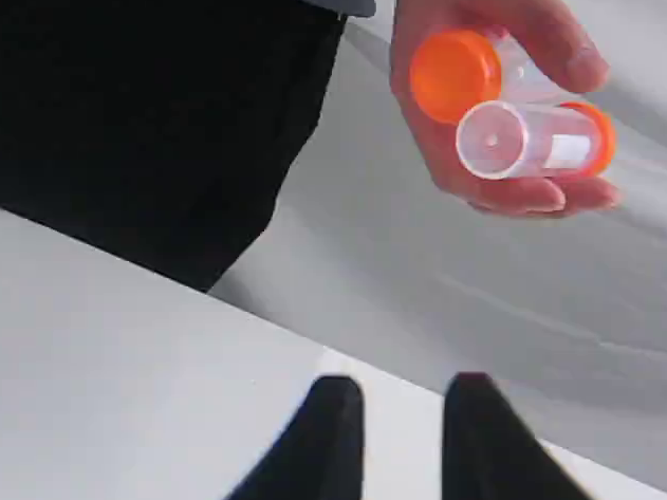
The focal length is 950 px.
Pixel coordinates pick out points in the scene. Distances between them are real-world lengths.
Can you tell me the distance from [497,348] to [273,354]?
28.55 inches

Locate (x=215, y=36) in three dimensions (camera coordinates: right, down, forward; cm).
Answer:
(-8.9, -16.1, 72.0)

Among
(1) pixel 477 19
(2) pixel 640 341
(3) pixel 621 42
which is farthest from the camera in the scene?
(2) pixel 640 341

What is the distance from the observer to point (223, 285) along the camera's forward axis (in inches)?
50.04

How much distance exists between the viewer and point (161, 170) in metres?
0.76

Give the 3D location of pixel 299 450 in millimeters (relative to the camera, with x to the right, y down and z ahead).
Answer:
(-3, 20, 96)

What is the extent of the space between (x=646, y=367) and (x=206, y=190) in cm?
83.4

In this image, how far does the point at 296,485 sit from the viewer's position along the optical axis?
0.09 m

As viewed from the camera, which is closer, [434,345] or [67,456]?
[67,456]

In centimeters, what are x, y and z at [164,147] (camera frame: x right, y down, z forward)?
(-13.1, -8.0, 74.8)

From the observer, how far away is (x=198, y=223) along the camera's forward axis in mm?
795

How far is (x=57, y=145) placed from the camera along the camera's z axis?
0.73 meters

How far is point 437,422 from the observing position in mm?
690

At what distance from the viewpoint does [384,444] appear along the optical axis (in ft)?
2.06

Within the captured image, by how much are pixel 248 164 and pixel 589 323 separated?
0.71m

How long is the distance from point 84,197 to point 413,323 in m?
0.66

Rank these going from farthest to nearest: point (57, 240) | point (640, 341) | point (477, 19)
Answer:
point (640, 341) > point (57, 240) > point (477, 19)

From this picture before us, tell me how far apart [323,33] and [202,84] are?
4.25 inches

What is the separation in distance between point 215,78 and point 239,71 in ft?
0.06

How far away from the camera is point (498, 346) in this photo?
1344 millimetres

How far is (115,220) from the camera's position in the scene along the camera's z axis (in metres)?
0.77

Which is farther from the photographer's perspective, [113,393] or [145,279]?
[145,279]
